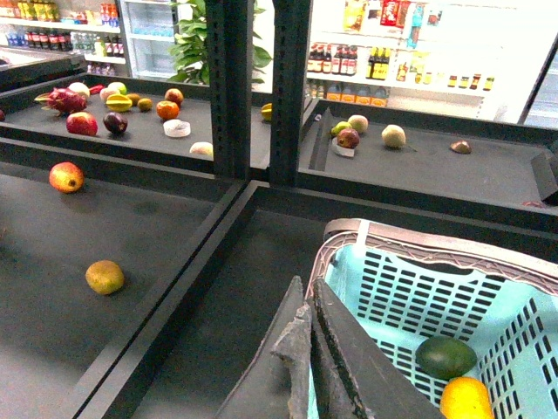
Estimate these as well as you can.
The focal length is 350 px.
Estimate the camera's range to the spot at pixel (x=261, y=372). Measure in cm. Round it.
7
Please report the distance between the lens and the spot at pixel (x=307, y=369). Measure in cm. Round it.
7
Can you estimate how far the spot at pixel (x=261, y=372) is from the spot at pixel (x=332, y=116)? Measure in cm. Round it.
160
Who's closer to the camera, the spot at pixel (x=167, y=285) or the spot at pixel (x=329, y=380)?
spot at pixel (x=329, y=380)
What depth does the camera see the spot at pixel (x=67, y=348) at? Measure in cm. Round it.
54
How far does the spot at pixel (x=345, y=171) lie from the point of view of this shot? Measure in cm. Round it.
112
